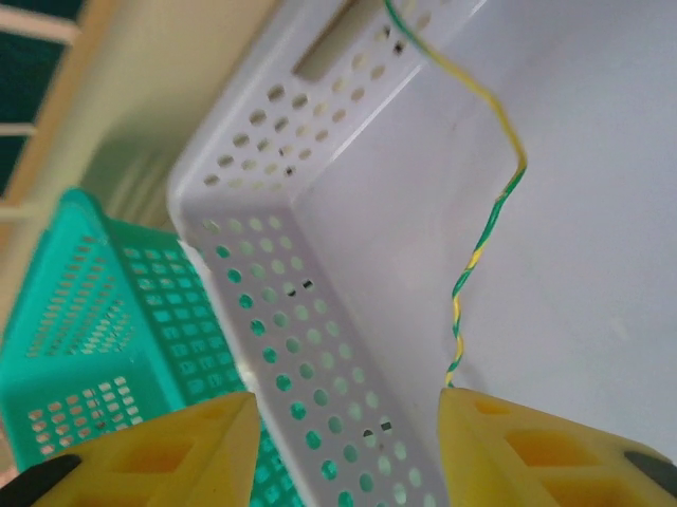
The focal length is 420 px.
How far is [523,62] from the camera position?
182mm

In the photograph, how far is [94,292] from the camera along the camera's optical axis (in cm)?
31.1

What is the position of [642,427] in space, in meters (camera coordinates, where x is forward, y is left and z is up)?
(0.171, -0.126, -0.070)

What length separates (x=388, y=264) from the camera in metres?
0.231

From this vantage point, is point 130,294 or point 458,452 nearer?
point 458,452

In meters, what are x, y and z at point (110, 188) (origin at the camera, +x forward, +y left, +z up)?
(0.308, 0.169, 0.052)

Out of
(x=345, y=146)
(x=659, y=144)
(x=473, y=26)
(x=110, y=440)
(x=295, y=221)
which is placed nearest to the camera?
(x=110, y=440)

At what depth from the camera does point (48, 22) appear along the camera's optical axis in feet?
0.617

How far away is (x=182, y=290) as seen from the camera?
0.780 feet

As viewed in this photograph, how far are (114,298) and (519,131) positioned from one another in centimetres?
30.6

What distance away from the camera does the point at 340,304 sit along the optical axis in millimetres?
248

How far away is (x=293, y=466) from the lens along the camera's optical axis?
0.180 m

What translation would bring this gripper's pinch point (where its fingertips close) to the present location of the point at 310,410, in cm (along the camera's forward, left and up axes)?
(10.6, 1.5, -3.8)

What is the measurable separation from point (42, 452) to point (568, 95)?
0.445 m

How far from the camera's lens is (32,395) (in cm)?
35.4

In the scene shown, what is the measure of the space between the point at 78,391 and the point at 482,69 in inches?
16.13

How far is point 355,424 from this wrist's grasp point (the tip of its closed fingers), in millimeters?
128

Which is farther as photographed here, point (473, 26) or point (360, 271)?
point (360, 271)

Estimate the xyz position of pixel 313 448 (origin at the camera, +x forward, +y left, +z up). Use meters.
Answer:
(0.190, 0.011, -0.087)

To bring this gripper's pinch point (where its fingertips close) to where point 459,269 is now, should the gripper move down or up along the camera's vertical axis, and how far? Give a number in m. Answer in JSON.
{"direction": "up", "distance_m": 0.028}

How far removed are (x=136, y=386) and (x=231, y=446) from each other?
1.242ft

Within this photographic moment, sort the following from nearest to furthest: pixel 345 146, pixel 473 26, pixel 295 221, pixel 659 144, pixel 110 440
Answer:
pixel 110 440, pixel 659 144, pixel 473 26, pixel 345 146, pixel 295 221

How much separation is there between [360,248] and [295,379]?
0.082 metres

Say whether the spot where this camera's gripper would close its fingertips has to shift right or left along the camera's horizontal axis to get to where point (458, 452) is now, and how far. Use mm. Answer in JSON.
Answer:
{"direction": "right", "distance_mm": 20}

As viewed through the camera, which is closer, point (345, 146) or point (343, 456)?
point (343, 456)

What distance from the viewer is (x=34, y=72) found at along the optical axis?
8.12 inches

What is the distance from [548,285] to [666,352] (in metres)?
0.049
